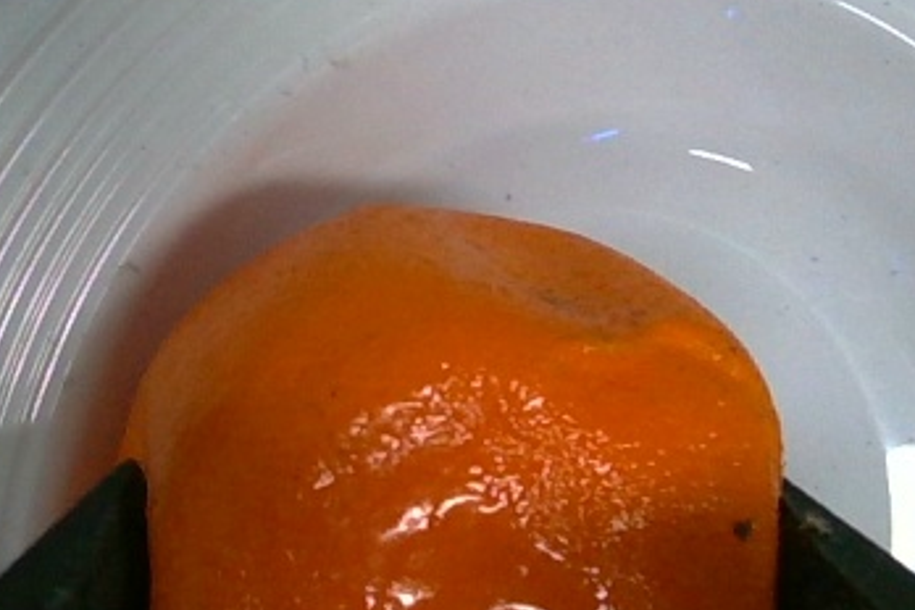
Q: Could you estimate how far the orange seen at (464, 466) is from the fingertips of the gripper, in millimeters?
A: 20 mm
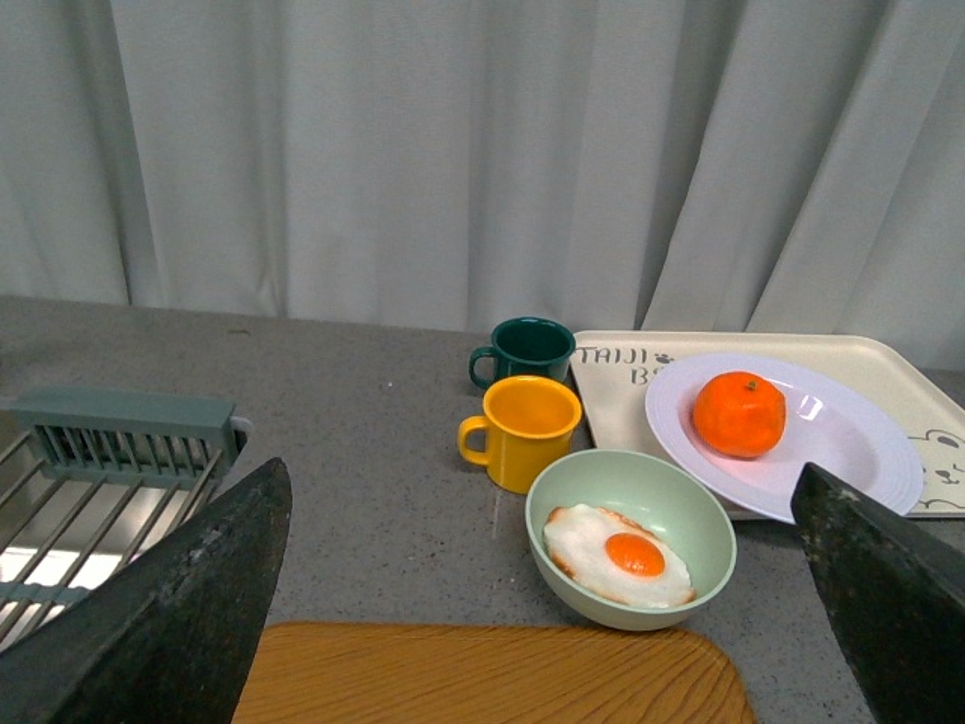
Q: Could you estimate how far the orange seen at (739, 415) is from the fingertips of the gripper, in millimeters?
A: 441 mm
